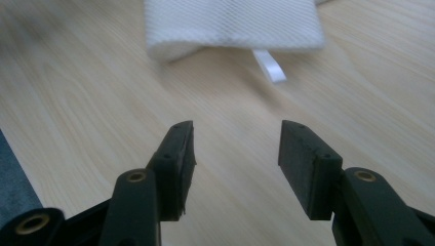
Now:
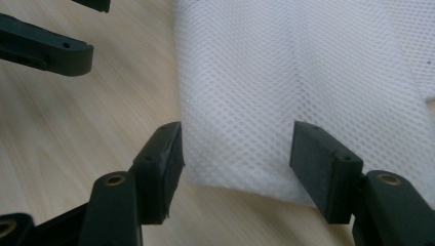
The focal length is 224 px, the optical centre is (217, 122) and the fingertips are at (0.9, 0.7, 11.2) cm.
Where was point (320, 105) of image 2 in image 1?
[241, 6]
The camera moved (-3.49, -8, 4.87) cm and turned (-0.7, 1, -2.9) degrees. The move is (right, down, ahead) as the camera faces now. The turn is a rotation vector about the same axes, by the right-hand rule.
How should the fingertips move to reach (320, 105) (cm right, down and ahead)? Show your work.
In image 1: (241, 6)
Lens distortion: small
Without the rotation = (241, 6) rotated by (0.7, -1, 2.9) degrees = (243, 4)
Parallax in y = 4 - 105 = -101 px
Pixels from centre = 4 - 122 = -118 px
Depth = (focal length · move down - pixels from centre · move ahead) / parallax = (224 · (-8) - (-118) · 4.87) / (-101) = (-1792 - (-574.66)) / (-101) = -1217.34 / (-101) = 12.1 cm
Right of the camera = (x - centre x) · depth / focal length = (320 - 217) · 12.1 / 224 = 5.6 cm
Down from the camera = (y - centre y) · depth / focal length = (105 - 122) · 12.1 / 224 = -0.9 cm
From the fingertips = (right, down, depth) - fingertips = (5.6, -0.9, 12.1) - (0.9, 0.7, 11.2) = (4.7, -1.6, 0.9) cm
Would closing now pinch that exact spot? maybe
